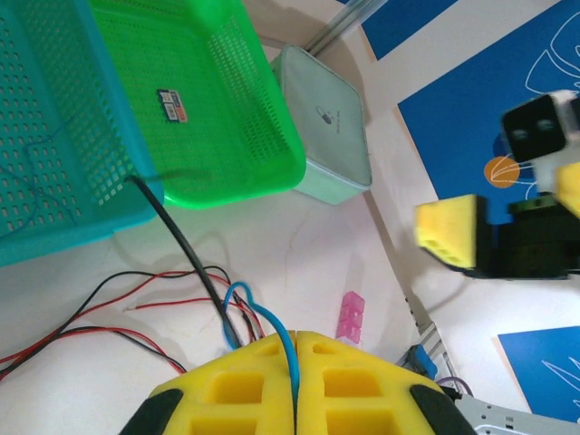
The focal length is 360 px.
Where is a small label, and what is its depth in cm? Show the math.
Position in the image: (169, 99)
Edge pixels: (167, 89), (178, 122)
Size in the image = √((178 - 167)² + (122 - 89)²) = 35 px
Physical size ≈ 5.4 cm
Depth = focal length × physical size / size in the image = 360 × 5.4 / 35 = 55.5 cm
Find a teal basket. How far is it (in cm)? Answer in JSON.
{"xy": [71, 140], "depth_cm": 40.7}
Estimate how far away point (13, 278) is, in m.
0.340
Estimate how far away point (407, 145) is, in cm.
80.1
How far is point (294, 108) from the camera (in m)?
0.598
